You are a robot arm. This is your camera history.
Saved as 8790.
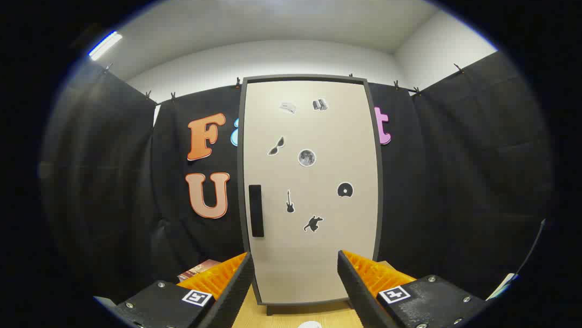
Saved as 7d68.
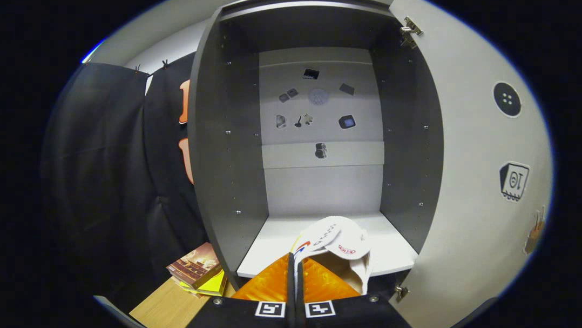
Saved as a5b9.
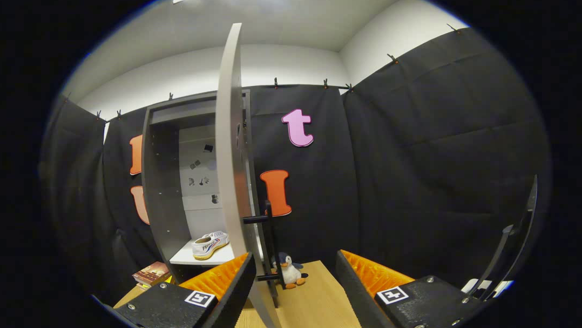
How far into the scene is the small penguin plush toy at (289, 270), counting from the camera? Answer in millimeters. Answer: 704 mm
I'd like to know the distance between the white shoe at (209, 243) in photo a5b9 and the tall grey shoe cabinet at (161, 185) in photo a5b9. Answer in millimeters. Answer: 312 mm
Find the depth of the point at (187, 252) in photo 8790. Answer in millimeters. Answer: 886 mm
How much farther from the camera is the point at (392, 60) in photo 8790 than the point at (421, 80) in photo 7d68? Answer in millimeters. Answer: 1176 mm
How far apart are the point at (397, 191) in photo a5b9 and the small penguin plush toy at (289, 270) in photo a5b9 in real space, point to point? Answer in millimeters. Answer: 844 mm
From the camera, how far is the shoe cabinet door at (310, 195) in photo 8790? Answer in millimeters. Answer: 416 mm
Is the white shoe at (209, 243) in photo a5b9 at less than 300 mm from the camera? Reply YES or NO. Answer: NO
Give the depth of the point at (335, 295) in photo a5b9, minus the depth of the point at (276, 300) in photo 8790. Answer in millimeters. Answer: 141 mm
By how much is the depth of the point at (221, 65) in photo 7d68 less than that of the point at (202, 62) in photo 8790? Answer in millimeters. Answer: 920 mm
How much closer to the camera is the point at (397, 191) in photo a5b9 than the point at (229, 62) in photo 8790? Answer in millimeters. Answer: 208 mm
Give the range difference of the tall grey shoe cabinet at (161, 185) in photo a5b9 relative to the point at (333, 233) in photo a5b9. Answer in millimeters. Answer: -644 mm
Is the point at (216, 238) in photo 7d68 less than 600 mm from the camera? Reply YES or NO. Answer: YES
